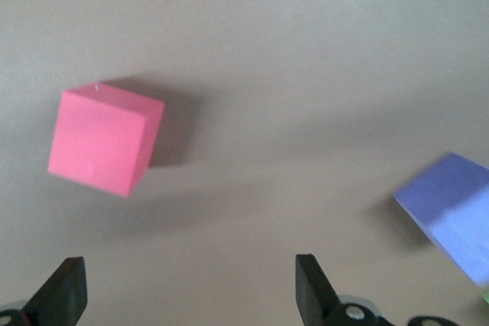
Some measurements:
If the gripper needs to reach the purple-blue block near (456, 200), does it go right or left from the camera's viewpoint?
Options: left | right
right
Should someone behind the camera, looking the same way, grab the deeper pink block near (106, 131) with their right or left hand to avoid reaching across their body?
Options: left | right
left
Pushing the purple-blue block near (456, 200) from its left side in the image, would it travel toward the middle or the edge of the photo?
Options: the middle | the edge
the edge
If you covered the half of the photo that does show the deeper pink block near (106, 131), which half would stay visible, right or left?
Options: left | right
right
